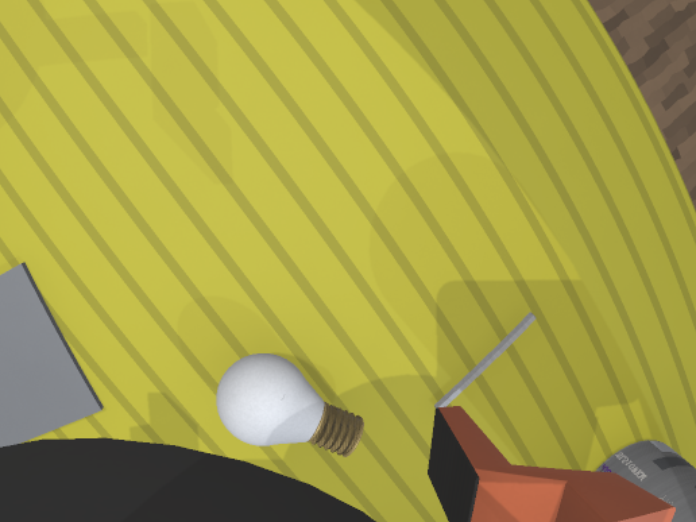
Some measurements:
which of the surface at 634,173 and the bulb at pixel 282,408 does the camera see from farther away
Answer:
From the camera's viewpoint, the farther of the surface at 634,173 and the bulb at pixel 282,408 is the surface at 634,173.
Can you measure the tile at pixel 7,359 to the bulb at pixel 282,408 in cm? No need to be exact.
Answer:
distance from the tile at pixel 7,359 to the bulb at pixel 282,408 is roughly 10 cm
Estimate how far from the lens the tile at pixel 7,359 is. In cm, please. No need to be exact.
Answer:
By my estimate, the tile at pixel 7,359 is 16 cm from the camera.
